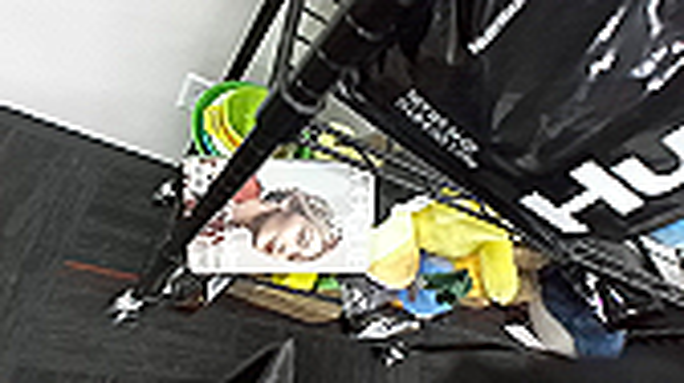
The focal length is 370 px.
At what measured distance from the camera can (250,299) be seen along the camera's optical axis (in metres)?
0.92

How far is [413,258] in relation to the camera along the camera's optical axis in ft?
2.10

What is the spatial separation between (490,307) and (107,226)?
1049mm

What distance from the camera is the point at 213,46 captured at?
2.154 ft

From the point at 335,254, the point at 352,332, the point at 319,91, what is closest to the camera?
the point at 319,91

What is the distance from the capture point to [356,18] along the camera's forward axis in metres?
0.17

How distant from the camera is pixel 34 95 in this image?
84.2 cm

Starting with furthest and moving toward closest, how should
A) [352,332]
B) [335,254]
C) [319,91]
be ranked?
[352,332], [335,254], [319,91]

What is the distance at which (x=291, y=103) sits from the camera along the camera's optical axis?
222 millimetres

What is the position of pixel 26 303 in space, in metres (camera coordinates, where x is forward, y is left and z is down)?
(0.884, 0.758, 0.249)

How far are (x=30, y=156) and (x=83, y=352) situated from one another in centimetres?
55.3

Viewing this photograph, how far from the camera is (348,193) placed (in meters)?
0.52

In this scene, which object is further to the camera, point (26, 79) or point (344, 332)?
point (344, 332)

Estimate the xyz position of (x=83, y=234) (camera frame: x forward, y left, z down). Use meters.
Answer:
(1.003, 0.701, 0.091)

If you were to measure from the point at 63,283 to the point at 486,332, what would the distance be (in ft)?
3.47

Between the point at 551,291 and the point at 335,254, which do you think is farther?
the point at 551,291

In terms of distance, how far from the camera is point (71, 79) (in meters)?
0.78

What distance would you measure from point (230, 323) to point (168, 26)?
84.5 centimetres

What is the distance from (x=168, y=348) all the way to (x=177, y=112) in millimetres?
650

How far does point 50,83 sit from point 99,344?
0.64m

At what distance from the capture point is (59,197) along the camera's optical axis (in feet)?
3.29

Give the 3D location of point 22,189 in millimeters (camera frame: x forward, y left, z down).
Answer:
(965, 838, -32)
